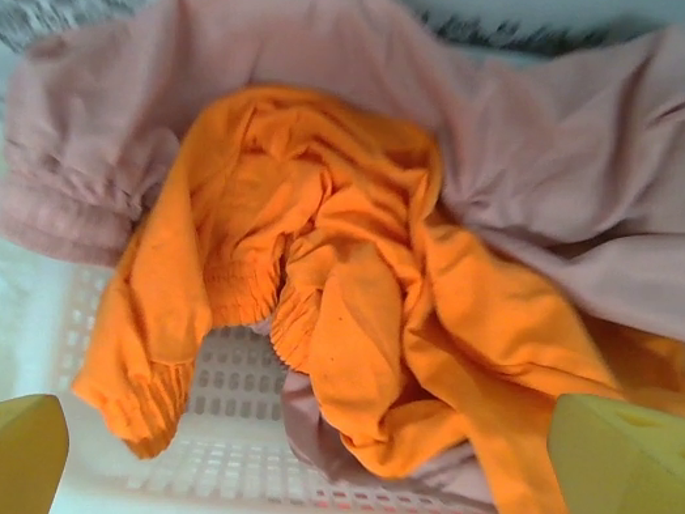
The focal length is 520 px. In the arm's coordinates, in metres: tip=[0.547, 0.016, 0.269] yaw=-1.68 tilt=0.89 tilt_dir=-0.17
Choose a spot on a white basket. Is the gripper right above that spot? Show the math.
White basket: at (216, 458)
Where the gripper would land: (278, 450)
Offset right in the picture ≈ -0.034 m
Offset up in the picture ≈ -0.005 m
Picture right, in the arm's axes = (cos(yaw), sin(yaw)) = (cos(-1.68), sin(-1.68)) = (-0.109, -0.994)
Picture up, in the arm's axes = (-sin(yaw), cos(yaw)) = (0.994, -0.109)
Move = offset right × picture right + offset up × picture up = -0.034 × (-0.109, -0.994) + (-0.005) × (0.994, -0.109) = (-0.001, 0.034) m
Target = tip + move = (0.547, 0.016) + (-0.001, 0.034) = (0.546, 0.050) m
Distance to move = √((-0.001)² + 0.034²) = 0.034 m
Lined up (within 0.02 m)? 0.034 ≥ 0.02, so no
